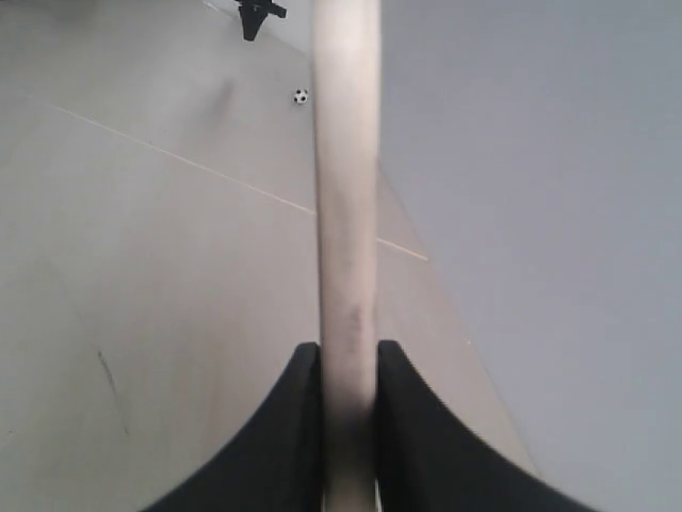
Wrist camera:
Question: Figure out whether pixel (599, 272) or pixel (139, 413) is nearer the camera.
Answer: pixel (139, 413)

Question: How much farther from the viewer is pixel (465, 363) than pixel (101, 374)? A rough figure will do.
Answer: approximately 238 millimetres

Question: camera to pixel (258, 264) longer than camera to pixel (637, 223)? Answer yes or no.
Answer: yes

